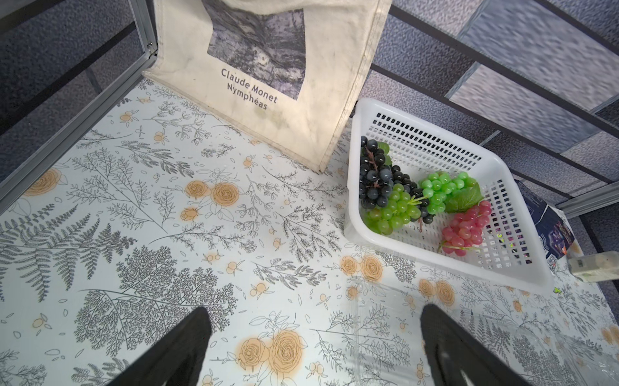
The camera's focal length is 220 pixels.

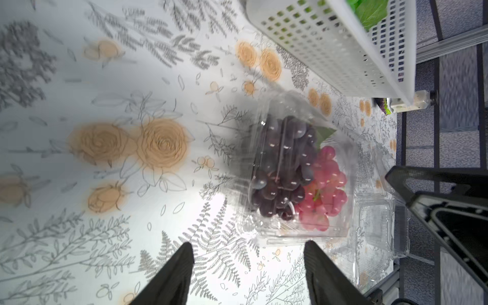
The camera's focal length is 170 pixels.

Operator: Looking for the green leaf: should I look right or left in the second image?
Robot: right
